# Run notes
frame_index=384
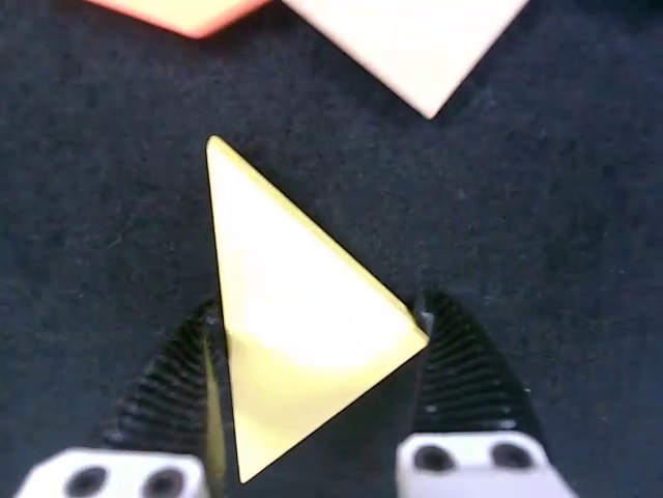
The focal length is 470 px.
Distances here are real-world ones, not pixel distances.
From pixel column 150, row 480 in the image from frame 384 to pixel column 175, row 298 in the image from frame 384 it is 0.053 m.
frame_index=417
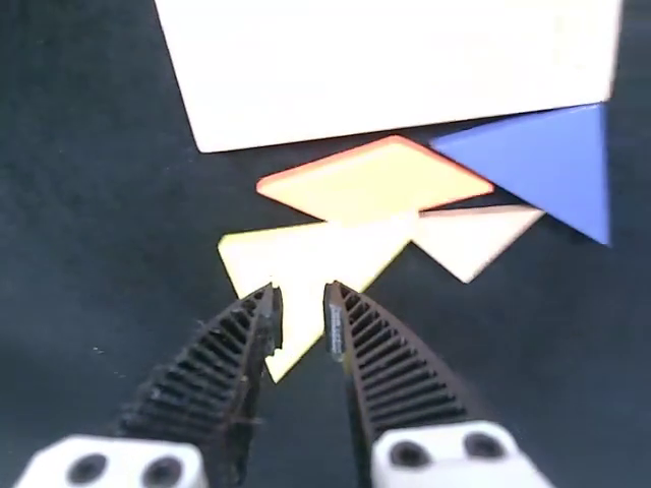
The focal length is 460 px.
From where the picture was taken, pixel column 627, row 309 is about 0.187 m away.
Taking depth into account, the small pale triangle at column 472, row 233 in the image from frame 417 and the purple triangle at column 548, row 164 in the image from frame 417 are 0.033 m apart.
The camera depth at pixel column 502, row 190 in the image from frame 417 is 0.163 m.
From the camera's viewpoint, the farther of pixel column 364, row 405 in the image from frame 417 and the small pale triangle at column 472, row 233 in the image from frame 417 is the small pale triangle at column 472, row 233 in the image from frame 417.
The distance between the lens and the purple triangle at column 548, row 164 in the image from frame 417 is 0.151 m.
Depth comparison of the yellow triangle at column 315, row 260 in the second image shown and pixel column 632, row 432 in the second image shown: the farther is pixel column 632, row 432 in the second image shown.
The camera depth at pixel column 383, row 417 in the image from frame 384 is 0.138 m.
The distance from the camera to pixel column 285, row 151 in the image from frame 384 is 0.101 m.
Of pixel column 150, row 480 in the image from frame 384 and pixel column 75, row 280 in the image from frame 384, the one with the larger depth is pixel column 75, row 280 in the image from frame 384.
